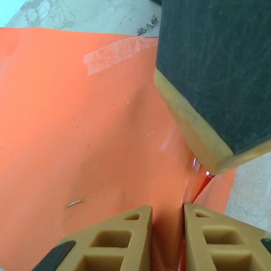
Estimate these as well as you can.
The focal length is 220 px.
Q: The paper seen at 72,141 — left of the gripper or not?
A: yes
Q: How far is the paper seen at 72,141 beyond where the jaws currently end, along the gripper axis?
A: 5.6 centimeters
